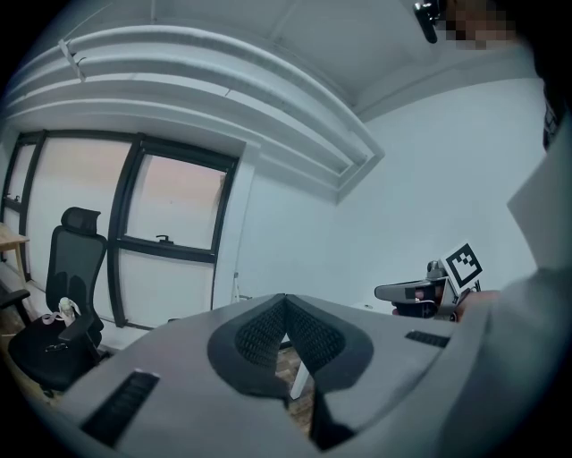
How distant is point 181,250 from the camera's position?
93.6cm

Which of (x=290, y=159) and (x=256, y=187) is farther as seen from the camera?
(x=290, y=159)

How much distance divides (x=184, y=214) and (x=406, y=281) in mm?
1764

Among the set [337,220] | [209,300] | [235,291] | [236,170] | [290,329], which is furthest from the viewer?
[337,220]

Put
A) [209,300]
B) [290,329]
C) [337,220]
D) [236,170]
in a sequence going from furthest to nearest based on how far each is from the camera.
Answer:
[337,220], [209,300], [236,170], [290,329]

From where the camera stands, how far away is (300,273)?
119.3 cm

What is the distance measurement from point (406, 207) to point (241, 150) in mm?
1359

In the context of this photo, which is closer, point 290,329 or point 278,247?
point 290,329

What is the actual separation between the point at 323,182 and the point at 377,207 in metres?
0.574

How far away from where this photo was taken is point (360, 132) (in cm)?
82.0

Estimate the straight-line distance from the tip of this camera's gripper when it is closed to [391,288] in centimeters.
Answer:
20.1

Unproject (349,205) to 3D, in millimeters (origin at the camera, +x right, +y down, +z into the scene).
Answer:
(646, -238, 1262)

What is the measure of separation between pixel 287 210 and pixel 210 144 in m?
0.848

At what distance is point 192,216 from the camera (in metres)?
1.010

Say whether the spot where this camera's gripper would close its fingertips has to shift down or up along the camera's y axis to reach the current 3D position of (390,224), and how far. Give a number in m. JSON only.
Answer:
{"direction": "up", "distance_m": 0.093}

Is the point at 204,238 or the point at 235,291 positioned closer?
the point at 235,291

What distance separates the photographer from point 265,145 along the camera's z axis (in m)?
0.999

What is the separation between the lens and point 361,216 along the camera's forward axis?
1.134 m

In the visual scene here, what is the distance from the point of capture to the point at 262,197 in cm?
100.5

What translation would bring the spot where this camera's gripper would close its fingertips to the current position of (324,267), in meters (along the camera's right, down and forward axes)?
(0.403, 0.340, 1.232)

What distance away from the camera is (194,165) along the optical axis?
978 millimetres

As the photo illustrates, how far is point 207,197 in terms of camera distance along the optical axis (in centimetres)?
106.5

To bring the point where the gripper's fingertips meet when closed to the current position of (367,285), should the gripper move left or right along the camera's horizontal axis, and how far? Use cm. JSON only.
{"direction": "right", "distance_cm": 66.5}

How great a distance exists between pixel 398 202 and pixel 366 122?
105.2cm

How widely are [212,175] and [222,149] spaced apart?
24.2 cm

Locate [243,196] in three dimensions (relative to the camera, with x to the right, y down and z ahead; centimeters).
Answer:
(-28.6, -22.5, 89.2)

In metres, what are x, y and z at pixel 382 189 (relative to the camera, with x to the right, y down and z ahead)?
(0.830, -0.342, 0.989)
